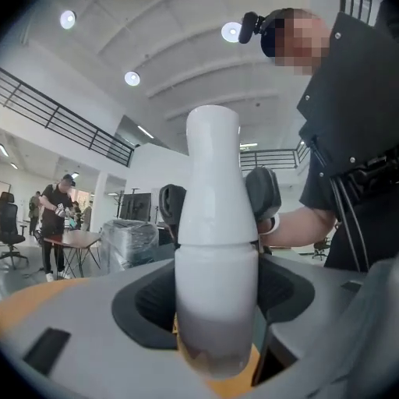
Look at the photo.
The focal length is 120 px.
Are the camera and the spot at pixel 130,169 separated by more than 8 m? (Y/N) N.
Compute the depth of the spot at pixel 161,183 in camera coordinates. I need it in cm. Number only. 439.6
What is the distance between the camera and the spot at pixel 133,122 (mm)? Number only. 6007
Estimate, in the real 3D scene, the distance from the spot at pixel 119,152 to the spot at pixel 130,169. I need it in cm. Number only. 105.9
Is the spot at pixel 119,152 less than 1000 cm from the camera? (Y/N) Y.
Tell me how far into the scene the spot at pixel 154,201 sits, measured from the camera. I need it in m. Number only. 3.692
